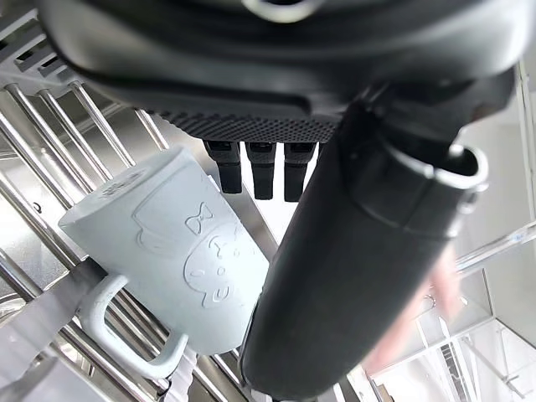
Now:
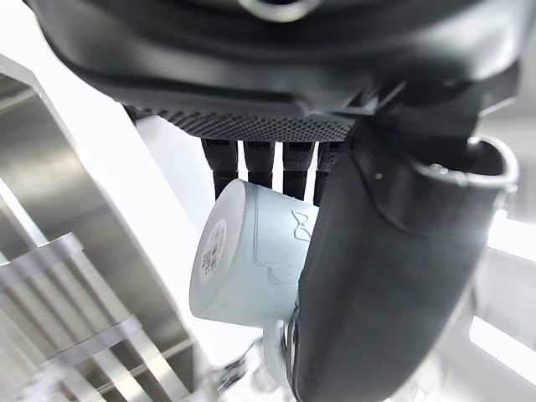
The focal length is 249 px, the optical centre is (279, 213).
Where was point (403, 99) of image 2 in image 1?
on the gripper
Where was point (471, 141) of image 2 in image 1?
on the gripper
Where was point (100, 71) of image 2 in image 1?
on the gripper
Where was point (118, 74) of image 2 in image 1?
on the gripper
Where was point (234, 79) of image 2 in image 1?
on the gripper
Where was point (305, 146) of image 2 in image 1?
on the gripper
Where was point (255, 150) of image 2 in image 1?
on the gripper
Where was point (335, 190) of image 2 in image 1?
on the gripper
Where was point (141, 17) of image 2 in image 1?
on the gripper
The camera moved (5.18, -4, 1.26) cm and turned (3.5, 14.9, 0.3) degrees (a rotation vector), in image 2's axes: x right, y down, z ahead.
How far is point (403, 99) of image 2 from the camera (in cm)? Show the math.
In image 1: it moves with the camera, so can't triangulate
Depth by eye ~ 4.9 cm
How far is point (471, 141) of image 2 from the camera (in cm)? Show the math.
In image 1: it moves with the camera, so can't triangulate
Depth by eye ~ 5.2 cm
